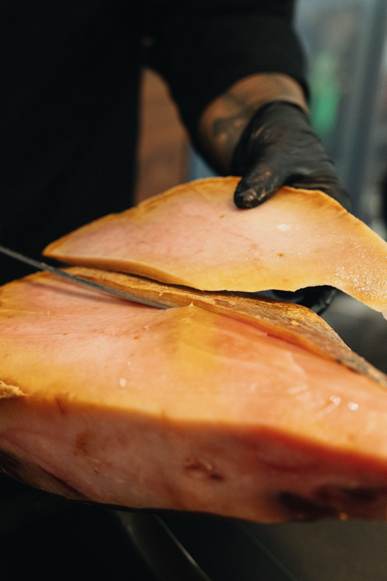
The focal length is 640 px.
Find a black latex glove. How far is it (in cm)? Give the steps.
Position in the image: (285, 165)
Edge pixels: (268, 104), (320, 312)
Size in pixels = sqrt((320 - 268)^2 + (312 - 104)^2) = 214 px
Actual size ≈ 17.0 cm
Depth = focal length * actual size / size in pixels = 640 * 17.0 / 214 = 50.8 cm
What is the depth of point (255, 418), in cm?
34.3
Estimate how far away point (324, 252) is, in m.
0.426
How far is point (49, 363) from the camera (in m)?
0.381
